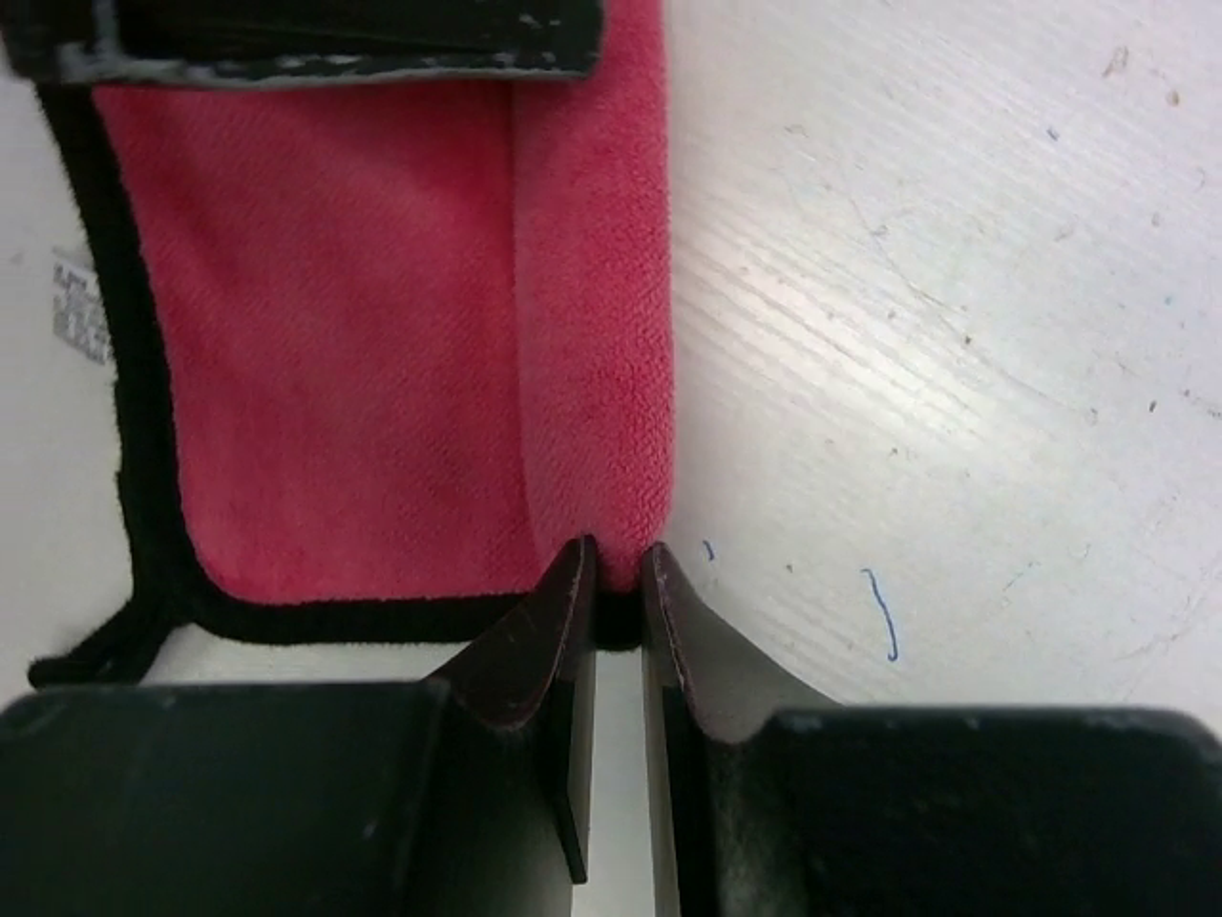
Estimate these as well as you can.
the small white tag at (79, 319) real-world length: 0.9 inches
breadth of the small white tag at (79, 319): 0.5 inches
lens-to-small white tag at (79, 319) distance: 6.9 inches
